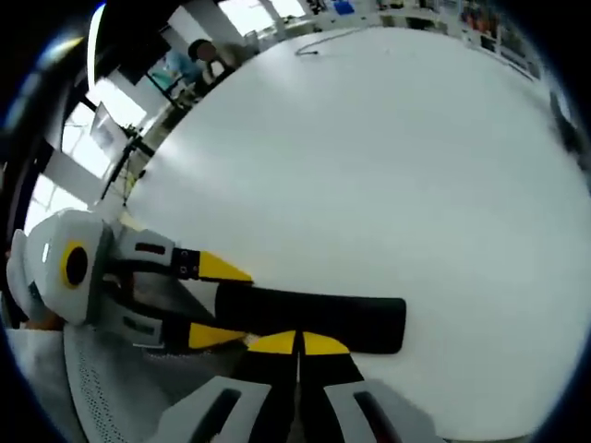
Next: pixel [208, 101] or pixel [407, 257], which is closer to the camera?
Pixel [407, 257]

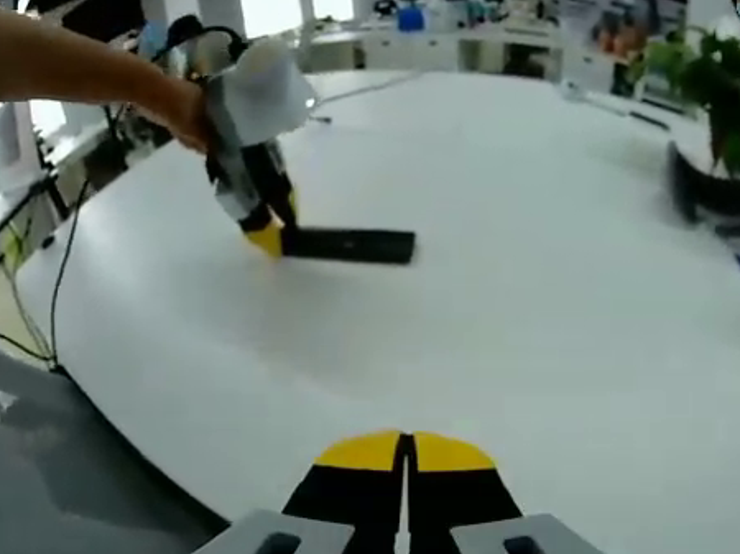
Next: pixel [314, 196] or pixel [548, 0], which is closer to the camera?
Pixel [314, 196]

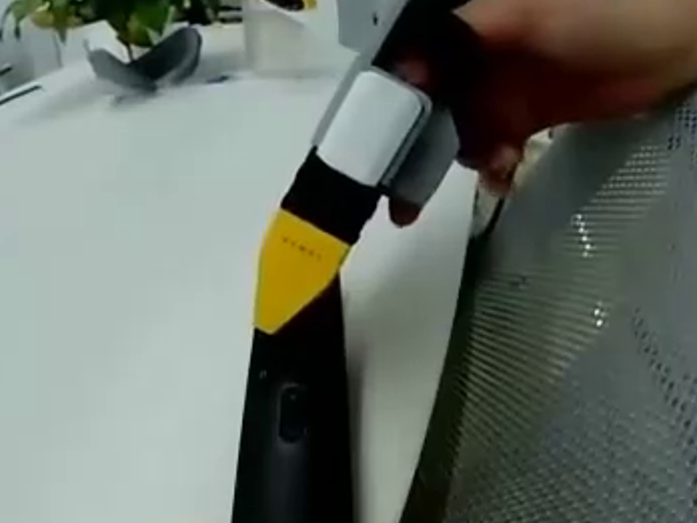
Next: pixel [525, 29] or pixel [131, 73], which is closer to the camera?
Pixel [525, 29]

